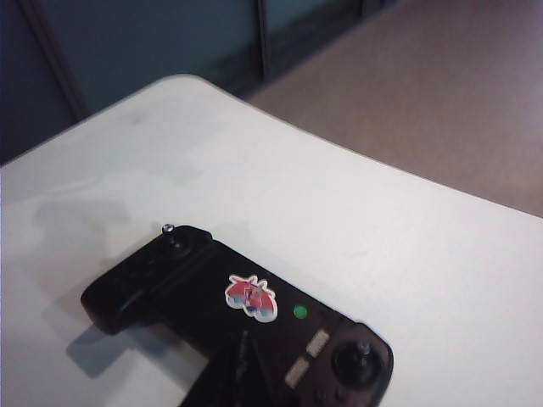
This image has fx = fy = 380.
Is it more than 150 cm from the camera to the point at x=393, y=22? yes
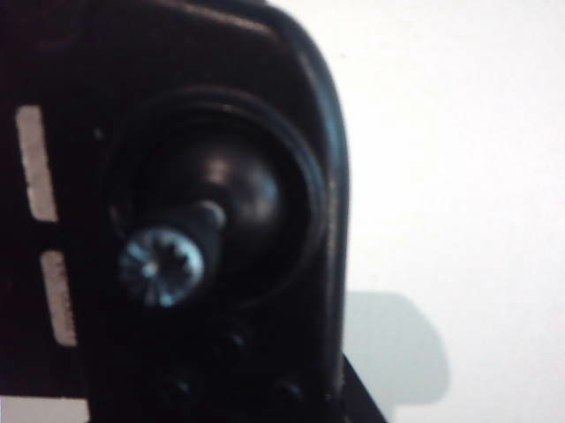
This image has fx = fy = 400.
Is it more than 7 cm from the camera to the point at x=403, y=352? yes
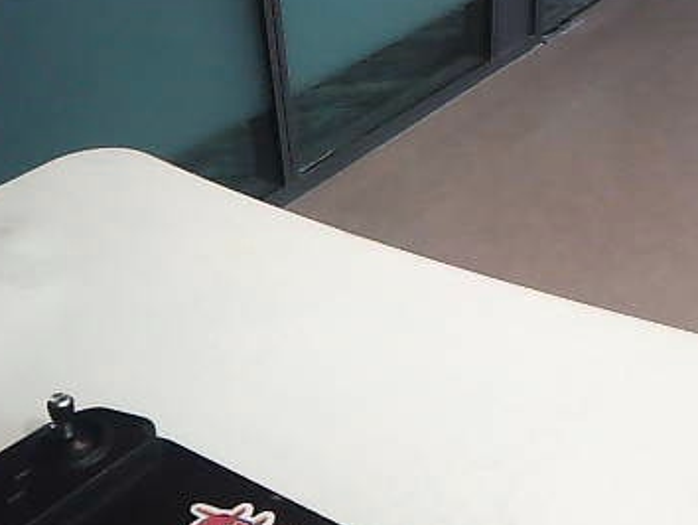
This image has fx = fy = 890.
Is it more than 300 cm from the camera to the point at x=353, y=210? no
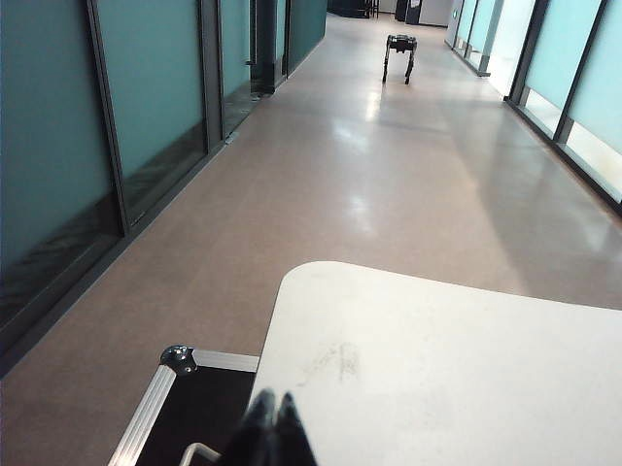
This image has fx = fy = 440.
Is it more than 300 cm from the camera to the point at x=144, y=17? no
